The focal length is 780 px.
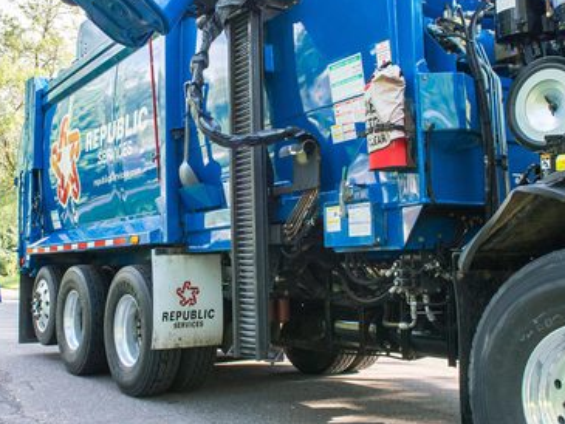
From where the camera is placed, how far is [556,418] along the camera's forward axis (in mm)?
2979

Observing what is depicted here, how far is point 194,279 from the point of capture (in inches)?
238

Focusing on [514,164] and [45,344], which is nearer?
[514,164]

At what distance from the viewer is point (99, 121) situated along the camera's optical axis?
7.79 metres

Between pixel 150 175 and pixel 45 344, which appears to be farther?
pixel 45 344

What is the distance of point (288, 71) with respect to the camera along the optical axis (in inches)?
198

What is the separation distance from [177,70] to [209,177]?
1.05 meters

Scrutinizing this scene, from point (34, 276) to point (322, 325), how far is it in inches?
193

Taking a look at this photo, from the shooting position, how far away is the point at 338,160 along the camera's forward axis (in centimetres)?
465

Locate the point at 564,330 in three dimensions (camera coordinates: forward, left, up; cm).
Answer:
(291, -100, -42)

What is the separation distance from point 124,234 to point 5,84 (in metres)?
21.5

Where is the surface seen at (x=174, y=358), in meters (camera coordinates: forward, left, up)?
(6.28, 0.87, -1.17)

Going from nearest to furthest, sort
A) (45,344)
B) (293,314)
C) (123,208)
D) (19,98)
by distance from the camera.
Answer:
(293,314)
(123,208)
(45,344)
(19,98)

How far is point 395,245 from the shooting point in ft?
13.5

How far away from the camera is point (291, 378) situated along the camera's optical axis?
739 centimetres

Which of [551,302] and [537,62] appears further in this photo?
[537,62]

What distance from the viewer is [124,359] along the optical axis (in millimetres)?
6647

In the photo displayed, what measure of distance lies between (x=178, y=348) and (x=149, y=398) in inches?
20.5

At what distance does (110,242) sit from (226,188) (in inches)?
70.4

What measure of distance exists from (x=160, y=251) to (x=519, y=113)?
11.2ft

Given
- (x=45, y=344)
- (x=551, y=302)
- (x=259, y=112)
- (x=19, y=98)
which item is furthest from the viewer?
(x=19, y=98)

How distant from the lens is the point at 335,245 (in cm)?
447

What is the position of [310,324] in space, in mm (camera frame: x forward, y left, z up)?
(5813, -199, -821)
